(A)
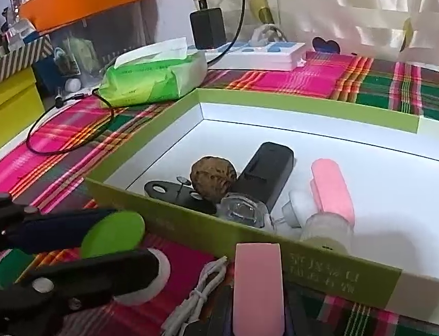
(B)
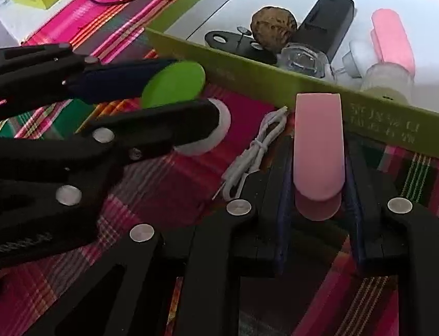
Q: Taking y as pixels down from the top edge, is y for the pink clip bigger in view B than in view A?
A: no
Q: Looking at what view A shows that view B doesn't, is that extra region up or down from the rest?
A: up
